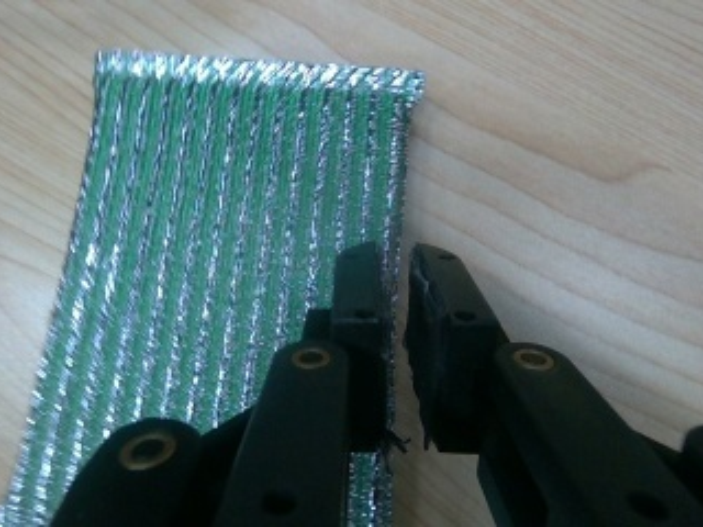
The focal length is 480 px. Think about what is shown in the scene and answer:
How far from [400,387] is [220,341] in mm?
44

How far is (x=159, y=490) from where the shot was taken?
0.050m

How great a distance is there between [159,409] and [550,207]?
0.116 metres

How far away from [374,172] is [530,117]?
0.055m

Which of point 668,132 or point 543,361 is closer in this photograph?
point 543,361

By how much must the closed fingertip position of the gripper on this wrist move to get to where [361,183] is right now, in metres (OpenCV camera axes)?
(-0.005, -0.027, 0.011)

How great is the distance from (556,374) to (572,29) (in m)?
0.128

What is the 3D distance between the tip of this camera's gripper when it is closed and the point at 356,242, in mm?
15

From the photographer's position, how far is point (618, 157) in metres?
0.140

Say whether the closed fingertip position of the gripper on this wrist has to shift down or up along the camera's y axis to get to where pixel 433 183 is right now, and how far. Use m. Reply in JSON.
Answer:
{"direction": "up", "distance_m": 0.030}

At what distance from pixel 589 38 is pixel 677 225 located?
0.064 metres

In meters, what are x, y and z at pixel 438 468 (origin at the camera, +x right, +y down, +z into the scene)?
(0.022, 0.052, 0.122)

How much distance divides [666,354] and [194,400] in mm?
121

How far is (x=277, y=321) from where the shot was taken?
11.5 cm

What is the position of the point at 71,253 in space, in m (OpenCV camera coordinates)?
(-0.072, -0.003, 0.122)

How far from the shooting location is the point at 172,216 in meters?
0.122

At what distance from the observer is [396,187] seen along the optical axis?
0.408ft

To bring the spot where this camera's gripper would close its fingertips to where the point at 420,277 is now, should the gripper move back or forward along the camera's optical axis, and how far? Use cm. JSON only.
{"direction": "back", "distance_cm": 1.7}

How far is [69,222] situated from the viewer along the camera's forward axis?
13.5cm

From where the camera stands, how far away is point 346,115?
129mm

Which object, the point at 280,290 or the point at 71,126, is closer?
the point at 280,290

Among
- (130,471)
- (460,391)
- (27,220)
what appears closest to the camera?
(130,471)

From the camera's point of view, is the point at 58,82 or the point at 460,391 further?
the point at 58,82

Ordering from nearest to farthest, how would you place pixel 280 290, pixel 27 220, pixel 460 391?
pixel 460 391
pixel 280 290
pixel 27 220

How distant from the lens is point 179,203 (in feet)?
0.402

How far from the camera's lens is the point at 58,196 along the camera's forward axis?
14.0 centimetres

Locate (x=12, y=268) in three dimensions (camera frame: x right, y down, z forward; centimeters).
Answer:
(-9.8, 0.2, 13.5)
